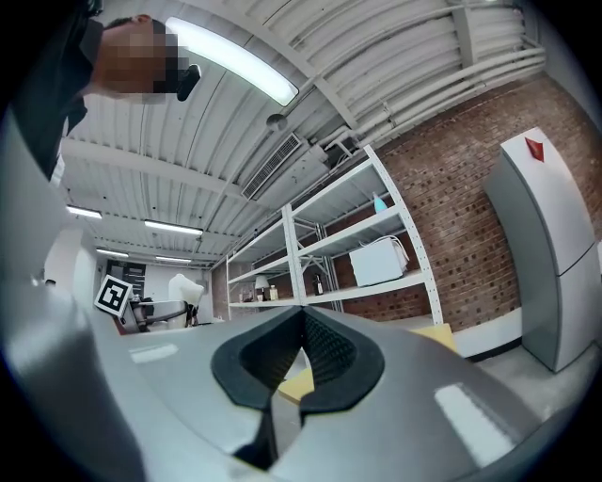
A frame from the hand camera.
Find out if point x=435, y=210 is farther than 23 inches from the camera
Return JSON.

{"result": true}

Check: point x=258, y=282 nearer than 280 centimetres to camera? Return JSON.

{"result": true}

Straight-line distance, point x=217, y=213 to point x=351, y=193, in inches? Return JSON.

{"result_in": 106.3}

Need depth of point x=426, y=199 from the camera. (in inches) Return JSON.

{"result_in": 43.0}

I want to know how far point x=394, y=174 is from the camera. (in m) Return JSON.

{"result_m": 1.330}

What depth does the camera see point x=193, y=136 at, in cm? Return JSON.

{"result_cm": 119.5}

